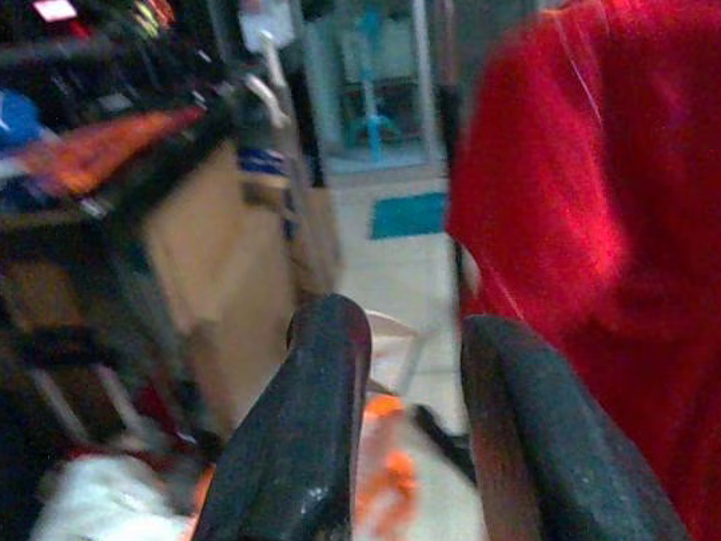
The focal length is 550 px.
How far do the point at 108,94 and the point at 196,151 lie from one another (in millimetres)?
248

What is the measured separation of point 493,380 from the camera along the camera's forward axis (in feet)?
0.253

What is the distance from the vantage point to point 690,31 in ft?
0.662

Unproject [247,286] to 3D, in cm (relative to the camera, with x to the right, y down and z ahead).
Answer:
(-21.3, 3.1, 102.7)

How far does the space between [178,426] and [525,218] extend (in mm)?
742

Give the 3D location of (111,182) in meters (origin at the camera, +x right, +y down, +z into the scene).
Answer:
(-0.319, -0.113, 0.700)

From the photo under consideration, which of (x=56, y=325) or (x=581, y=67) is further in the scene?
(x=56, y=325)

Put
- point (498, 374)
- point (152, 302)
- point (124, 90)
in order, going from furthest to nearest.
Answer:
point (124, 90)
point (152, 302)
point (498, 374)

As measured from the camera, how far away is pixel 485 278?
0.243m

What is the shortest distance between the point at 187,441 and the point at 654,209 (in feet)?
2.586

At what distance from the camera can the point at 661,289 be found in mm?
240

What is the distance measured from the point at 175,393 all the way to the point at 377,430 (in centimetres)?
30.6

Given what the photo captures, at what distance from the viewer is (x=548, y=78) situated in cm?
21.9

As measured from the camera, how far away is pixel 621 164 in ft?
0.752

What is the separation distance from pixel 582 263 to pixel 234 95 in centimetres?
96.6

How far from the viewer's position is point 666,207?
230mm

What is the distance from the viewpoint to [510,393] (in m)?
0.070

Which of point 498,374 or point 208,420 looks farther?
point 208,420

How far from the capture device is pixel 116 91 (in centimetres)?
101.1

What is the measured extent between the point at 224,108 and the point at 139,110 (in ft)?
0.496

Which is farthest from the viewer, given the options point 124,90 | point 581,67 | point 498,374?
point 124,90

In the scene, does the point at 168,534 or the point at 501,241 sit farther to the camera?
the point at 168,534

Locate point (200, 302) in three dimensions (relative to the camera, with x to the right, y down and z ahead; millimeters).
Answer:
(-267, 54, 913)
